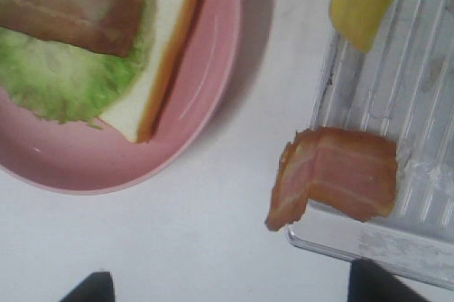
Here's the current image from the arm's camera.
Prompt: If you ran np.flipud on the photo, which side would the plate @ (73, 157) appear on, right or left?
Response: left

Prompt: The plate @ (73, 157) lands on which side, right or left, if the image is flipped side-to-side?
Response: right

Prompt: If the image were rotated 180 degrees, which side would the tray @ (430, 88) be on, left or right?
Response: left

